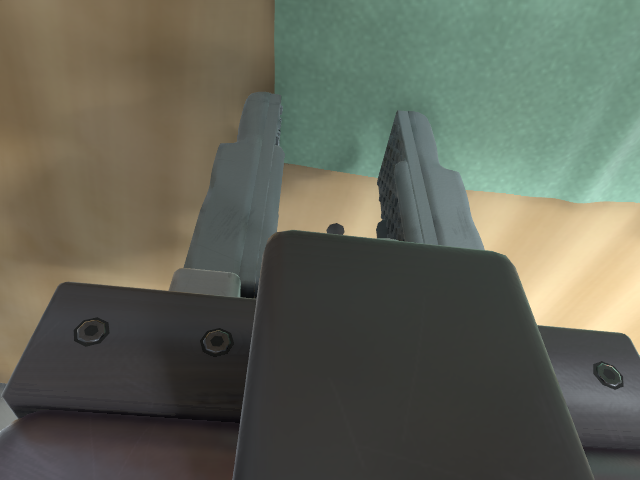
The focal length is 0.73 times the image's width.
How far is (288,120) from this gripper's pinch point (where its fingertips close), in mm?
23

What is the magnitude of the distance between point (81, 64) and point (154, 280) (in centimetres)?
11.1

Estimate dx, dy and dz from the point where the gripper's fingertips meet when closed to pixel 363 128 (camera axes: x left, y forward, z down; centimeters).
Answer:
(-1.1, 1.6, -0.7)

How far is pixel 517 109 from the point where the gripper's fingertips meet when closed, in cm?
6.6

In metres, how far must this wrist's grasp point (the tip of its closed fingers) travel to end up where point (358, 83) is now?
0.022

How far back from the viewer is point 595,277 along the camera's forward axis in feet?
0.741

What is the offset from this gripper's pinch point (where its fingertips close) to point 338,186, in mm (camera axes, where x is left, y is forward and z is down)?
(-3, 36, 11)

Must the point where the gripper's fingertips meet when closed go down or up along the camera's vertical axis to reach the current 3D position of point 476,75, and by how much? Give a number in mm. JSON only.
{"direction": "up", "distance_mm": 21}

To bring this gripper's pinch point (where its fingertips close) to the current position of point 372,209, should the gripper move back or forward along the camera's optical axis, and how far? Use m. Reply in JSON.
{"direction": "forward", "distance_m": 0.044}

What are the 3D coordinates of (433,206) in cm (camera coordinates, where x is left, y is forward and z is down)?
(-2.7, 11.4, -0.8)

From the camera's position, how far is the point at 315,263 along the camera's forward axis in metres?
0.053

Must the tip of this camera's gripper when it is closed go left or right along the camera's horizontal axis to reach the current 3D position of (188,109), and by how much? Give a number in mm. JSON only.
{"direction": "left", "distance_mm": 51}

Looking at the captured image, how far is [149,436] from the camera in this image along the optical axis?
5.8 cm

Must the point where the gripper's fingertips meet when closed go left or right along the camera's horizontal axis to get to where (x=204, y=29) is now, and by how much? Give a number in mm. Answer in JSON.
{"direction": "left", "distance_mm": 40}

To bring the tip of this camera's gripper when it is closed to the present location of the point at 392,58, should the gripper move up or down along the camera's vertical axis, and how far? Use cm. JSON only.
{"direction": "up", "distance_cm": 2.6}

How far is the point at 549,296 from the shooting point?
0.237 metres

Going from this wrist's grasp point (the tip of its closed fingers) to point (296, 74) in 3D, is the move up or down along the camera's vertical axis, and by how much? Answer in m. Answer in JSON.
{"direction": "up", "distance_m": 0.022}

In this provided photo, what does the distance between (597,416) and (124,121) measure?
6.57 inches

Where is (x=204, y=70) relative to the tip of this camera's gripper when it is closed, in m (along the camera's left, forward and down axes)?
(0.043, 0.003, -0.024)

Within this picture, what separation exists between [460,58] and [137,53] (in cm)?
10.4
